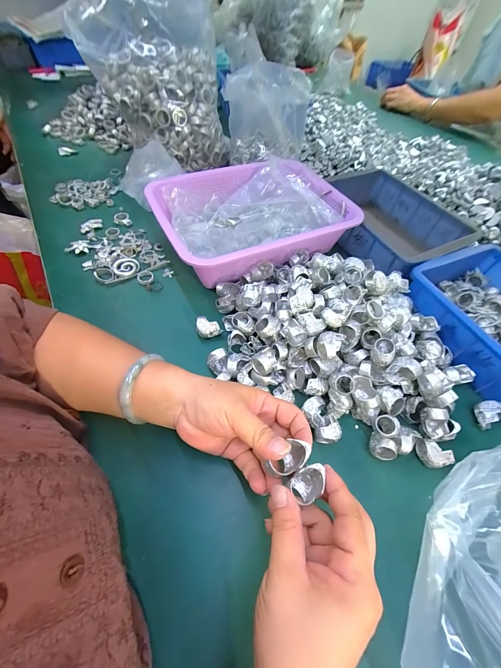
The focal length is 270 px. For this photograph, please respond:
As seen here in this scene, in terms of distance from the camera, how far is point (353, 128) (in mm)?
768

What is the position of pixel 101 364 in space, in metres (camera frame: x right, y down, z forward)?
(-0.143, 0.029, 0.258)

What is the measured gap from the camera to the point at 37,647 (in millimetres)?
136

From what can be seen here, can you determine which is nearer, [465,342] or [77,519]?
[77,519]

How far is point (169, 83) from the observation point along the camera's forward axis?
1.450 feet

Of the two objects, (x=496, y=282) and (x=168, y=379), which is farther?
(x=496, y=282)

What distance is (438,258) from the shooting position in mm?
395

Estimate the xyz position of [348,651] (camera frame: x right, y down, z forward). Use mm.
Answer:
(52, 168, 142)

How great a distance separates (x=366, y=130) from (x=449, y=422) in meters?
0.855

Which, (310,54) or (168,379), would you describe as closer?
(168,379)

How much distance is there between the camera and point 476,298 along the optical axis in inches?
14.69

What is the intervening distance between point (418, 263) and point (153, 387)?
1.263 ft

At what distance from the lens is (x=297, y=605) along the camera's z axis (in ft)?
0.495

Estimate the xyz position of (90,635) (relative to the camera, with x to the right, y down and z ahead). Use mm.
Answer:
(-89, 168, 150)

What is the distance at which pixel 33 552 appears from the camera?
146mm

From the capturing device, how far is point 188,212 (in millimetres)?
455

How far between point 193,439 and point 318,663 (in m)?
0.154

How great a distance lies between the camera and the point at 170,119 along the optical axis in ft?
1.513

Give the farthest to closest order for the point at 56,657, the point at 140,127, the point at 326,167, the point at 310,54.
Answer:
the point at 310,54 → the point at 326,167 → the point at 140,127 → the point at 56,657

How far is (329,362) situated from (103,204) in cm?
50.9

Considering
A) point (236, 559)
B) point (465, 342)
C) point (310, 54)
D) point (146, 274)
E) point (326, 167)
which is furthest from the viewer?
point (310, 54)

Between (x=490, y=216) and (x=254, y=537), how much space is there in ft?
2.146

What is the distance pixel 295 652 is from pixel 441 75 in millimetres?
2544
